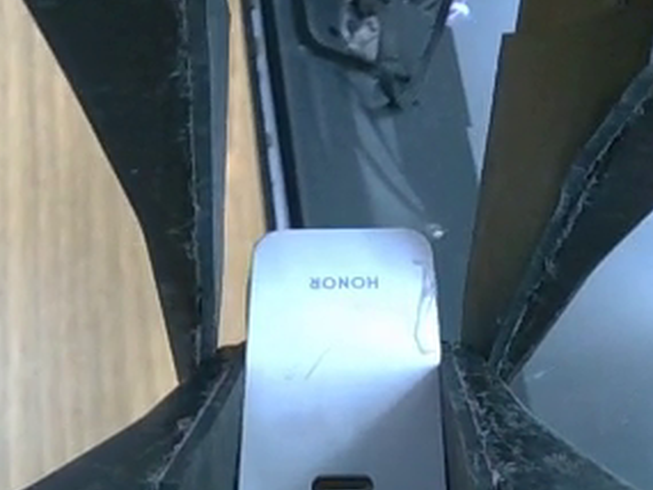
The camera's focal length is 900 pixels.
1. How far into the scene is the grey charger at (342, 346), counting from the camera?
roughly 13.3 cm
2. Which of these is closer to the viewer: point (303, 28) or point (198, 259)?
point (198, 259)
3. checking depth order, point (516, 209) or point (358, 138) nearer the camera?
point (516, 209)
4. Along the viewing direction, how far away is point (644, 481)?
roughly 46.4 cm
